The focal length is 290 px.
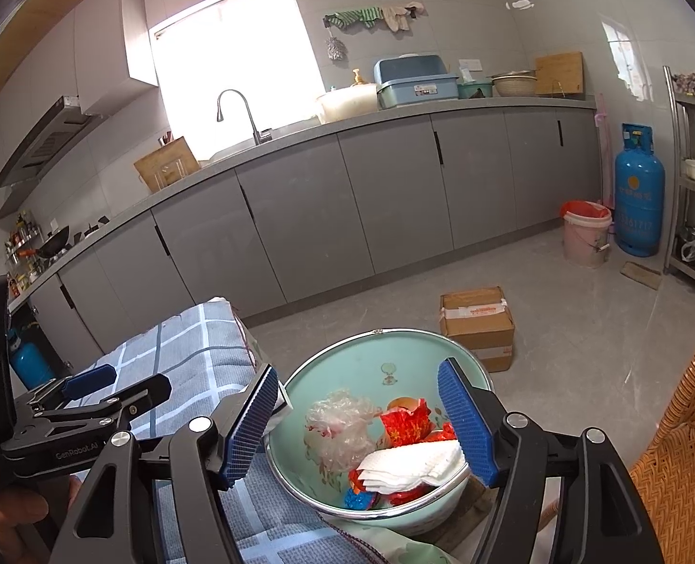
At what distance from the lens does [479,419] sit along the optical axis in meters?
0.079

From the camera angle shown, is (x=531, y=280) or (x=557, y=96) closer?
(x=531, y=280)

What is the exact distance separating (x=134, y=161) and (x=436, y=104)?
1722 mm

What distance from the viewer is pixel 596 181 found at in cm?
129.0

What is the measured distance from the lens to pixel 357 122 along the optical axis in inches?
40.53

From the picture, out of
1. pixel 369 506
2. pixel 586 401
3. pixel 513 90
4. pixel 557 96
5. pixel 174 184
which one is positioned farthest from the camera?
pixel 557 96

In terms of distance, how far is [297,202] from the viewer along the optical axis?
1.148 m

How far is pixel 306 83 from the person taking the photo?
1.386 metres

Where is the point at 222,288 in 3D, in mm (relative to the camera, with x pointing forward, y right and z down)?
(1251, -565, 25)

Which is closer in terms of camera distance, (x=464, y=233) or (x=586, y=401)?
(x=586, y=401)

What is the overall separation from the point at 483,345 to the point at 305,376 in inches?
24.17

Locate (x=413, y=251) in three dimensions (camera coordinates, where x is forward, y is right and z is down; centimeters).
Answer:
(132.3, 30.0, -14.3)

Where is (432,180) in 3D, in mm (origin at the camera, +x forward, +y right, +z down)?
(1186, 364, -443)

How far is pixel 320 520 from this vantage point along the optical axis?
7.14 inches

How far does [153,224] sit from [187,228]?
0.172 metres

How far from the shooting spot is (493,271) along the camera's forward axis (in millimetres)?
1246

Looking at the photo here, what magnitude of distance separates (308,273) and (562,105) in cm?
164.6

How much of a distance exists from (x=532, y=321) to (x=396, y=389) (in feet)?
2.643

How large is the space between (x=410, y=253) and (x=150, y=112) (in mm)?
1744

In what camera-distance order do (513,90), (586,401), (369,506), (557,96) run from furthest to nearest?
(557,96) > (513,90) > (586,401) > (369,506)

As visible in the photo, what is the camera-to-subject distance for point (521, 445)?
62 mm

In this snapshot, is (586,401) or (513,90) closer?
(586,401)

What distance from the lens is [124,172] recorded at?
4.492 feet
